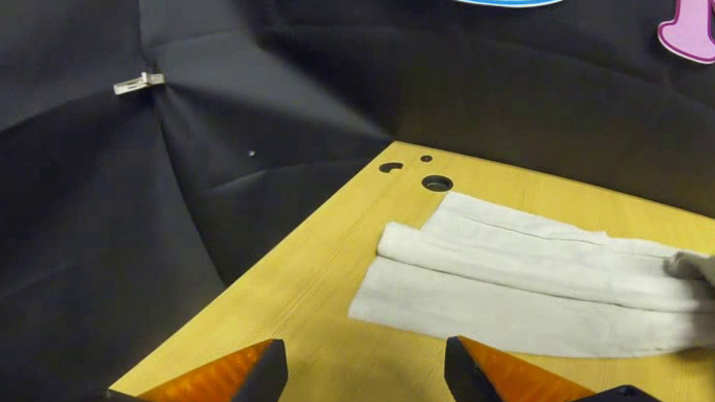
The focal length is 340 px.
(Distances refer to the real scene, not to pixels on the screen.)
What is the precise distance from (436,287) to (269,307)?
0.623 feet

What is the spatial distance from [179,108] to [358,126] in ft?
1.215

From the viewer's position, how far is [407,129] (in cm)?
64.0

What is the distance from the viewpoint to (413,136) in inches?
25.57

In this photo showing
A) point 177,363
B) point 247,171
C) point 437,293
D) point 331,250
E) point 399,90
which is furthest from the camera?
point 247,171

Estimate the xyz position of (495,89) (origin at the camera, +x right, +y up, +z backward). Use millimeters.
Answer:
(225, 208, -479)

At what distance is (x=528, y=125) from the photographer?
0.505 m

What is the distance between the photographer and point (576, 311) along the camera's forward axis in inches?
11.75

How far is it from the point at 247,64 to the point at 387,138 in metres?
0.339

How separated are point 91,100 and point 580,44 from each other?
0.815 metres

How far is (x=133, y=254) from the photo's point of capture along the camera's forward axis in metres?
0.573

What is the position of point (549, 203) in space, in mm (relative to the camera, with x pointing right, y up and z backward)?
(324, -6, -491)

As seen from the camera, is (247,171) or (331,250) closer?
(331,250)

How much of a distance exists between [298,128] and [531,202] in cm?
47.6

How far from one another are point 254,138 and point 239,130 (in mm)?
39

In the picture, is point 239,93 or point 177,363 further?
point 239,93

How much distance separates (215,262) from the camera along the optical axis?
2.452ft

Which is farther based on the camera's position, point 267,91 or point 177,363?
point 267,91

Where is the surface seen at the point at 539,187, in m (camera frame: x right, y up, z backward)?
(0.328, 0.028, -0.531)

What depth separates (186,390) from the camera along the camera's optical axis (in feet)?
0.299

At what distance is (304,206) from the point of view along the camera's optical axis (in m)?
0.757

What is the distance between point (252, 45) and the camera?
55.9cm

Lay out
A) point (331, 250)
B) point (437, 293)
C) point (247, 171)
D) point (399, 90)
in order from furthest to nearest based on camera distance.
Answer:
1. point (247, 171)
2. point (399, 90)
3. point (331, 250)
4. point (437, 293)
